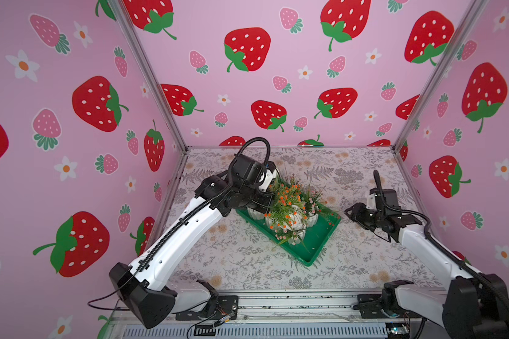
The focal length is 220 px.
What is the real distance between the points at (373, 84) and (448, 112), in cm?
31.6
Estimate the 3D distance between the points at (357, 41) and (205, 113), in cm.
74.2
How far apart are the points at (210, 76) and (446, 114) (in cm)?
99.6
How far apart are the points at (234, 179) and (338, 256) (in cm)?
56.4
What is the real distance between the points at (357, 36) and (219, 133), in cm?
77.2
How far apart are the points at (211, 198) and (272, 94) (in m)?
0.708
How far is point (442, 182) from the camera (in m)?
0.920
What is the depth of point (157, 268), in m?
0.405
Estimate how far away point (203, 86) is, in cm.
99.3
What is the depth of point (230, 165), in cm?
54.4
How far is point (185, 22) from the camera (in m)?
0.806
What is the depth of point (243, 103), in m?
1.070
